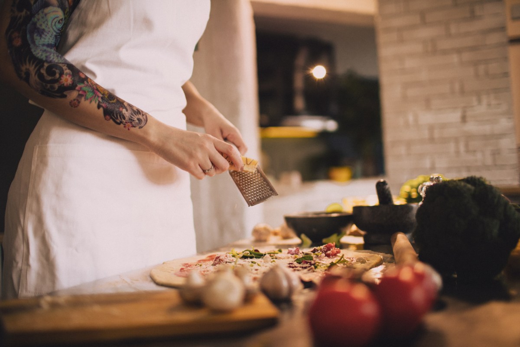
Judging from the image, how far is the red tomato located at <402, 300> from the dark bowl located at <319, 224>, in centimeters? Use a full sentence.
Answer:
The red tomato located at <402, 300> and the dark bowl located at <319, 224> are 49.7 cm apart.
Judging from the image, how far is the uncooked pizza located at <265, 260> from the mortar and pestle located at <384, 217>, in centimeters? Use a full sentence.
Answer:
The uncooked pizza located at <265, 260> and the mortar and pestle located at <384, 217> are 27.4 cm apart.
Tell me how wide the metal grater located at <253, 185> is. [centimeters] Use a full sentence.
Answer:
The true width of the metal grater located at <253, 185> is 6.2 cm.
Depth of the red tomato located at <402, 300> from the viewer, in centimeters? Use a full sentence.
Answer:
Looking through the camera, the red tomato located at <402, 300> is about 51.4 cm away.
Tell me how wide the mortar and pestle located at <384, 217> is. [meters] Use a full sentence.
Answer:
Measured across, the mortar and pestle located at <384, 217> comes to 0.114 m.
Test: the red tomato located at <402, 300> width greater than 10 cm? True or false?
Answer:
false
